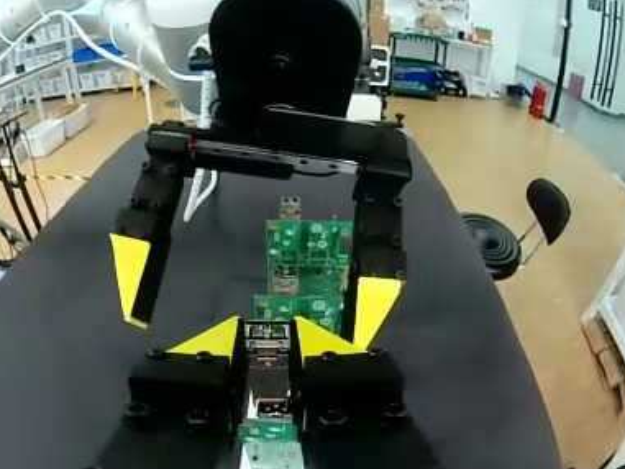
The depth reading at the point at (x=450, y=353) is 13 inches.
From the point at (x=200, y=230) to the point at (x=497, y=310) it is 16 inches.
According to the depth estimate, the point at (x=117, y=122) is 113 inches from the camera.
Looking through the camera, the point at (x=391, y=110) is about 122 inches away.
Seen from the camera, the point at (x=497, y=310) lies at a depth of 15 inches.
